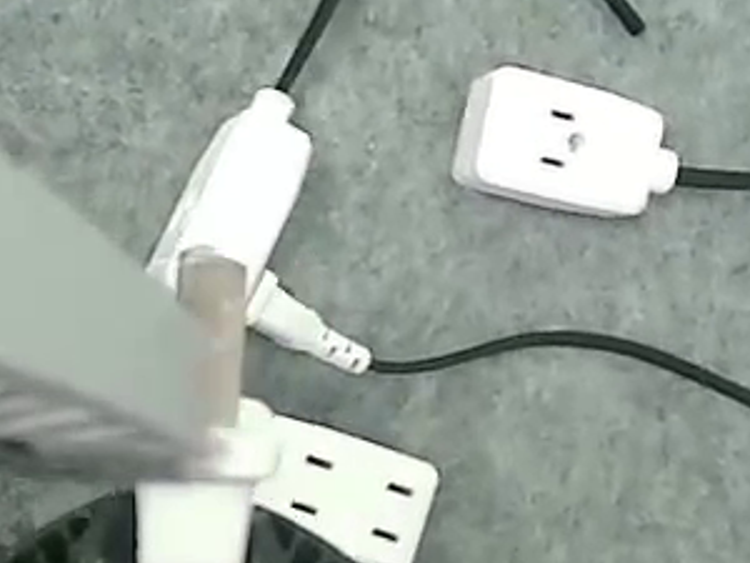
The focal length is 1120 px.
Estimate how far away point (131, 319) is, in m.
0.088
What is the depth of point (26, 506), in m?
0.283
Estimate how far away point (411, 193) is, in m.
0.301
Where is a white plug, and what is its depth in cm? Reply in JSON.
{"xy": [548, 143], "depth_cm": 28.8}
